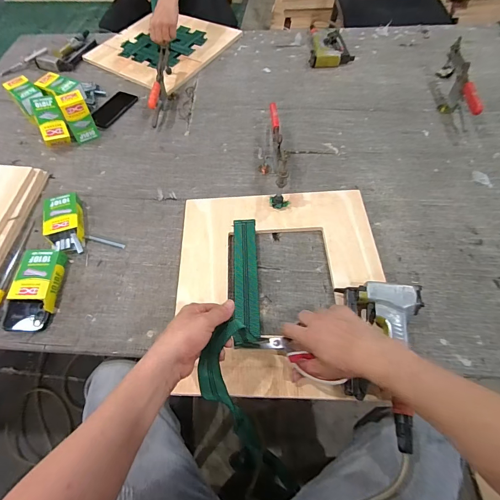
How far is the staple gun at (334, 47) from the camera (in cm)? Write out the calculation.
Opposite edges: (309, 58), (354, 57)
Real size parallel to the image plane ≈ 15.5 cm
Size in pixels = √((354 − 309)² + (58 − 57)²) = 45 px
Focal length ≈ 320 px
Distance from the camera = focal length × real size ÷ size in pixels = 320 × 15.5 ÷ 45 = 110.2 cm
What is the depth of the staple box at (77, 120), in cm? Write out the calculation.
Opposite edges: (67, 92), (89, 141)
Real size parallel to the image plane ≈ 14.7 cm
Size in pixels = √((89 − 67)² + (141 − 92)²) = 54 px
Distance from the camera = focal length × real size ÷ size in pixels = 320 × 14.7 ÷ 54 = 87.1 cm
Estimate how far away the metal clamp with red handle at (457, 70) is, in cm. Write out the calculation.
Opposite edges: (456, 38), (480, 114)
Real size parallel to the image plane ≈ 21.9 cm
Size in pixels = √((480 − 456)² + (114 − 38)²) = 80 px
Distance from the camera = focal length × real size ÷ size in pixels = 320 × 21.9 ÷ 80 = 87.6 cm
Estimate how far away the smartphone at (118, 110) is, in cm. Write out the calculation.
Opposite edges: (96, 126), (133, 94)
Real size parallel to the image plane ≈ 14.9 cm
Size in pixels = √((133 − 96)² + (126 − 94)²) = 49 px
Distance from the camera = focal length × real size ÷ size in pixels = 320 × 14.9 ÷ 49 = 97.3 cm
